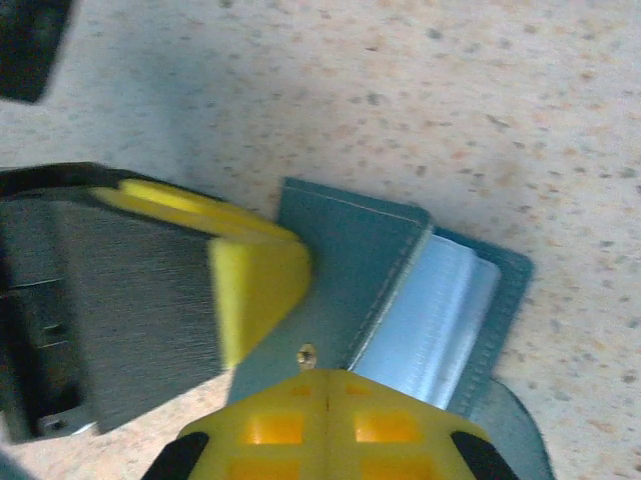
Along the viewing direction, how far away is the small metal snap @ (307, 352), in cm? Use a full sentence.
The distance from the camera to the small metal snap @ (307, 352) is 12.4 cm.
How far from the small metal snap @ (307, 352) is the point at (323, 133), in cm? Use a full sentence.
A string stretched from the point at (323, 133) to the small metal snap @ (307, 352) would measure 7.5 cm.
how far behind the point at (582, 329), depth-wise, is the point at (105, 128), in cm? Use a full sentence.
Measured from the camera, the point at (105, 128) sits behind the point at (582, 329) by 6.7 cm.
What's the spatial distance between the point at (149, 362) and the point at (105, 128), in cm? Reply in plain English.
Straight-line distance, the point at (149, 362) to the point at (105, 128): 13.4 cm.
